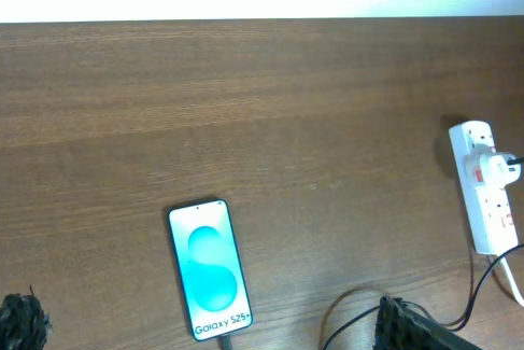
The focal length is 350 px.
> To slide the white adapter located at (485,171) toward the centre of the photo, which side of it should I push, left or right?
right
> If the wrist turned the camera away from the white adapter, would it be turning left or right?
left
